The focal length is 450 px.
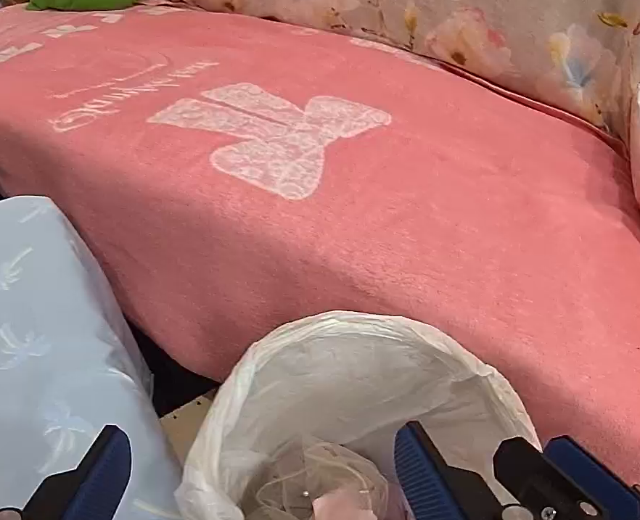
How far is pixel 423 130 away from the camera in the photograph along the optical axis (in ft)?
1.886

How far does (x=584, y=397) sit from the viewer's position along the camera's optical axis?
1.025 feet

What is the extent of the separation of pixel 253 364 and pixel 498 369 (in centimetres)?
19.4

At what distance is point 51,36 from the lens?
26.94 inches

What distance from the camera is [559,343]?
1.110 feet

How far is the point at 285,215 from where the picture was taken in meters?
0.380

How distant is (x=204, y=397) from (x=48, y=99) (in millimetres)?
441

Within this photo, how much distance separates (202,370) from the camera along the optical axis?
0.482 metres

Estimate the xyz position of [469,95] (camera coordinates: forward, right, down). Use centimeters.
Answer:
(74.0, 27.3, -30.0)

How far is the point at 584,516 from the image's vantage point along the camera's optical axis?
93 millimetres

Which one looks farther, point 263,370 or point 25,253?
point 25,253

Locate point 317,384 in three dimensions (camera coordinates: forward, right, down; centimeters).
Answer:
(36.7, -0.1, 10.5)

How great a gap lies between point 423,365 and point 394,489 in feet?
0.510

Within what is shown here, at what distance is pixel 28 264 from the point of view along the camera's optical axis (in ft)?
1.093

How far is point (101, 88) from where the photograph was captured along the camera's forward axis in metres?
0.516

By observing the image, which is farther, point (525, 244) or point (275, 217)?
point (525, 244)

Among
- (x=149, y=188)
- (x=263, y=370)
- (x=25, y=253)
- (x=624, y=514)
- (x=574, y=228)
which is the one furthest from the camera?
(x=574, y=228)

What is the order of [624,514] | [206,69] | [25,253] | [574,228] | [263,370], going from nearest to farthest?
[624,514] < [263,370] < [25,253] < [574,228] < [206,69]

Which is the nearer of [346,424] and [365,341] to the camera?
[365,341]

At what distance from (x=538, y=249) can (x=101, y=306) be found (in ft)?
1.387

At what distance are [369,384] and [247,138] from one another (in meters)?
0.281

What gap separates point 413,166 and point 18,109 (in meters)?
0.503

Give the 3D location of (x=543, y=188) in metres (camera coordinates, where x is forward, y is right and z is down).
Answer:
(0.531, 0.295, -0.099)
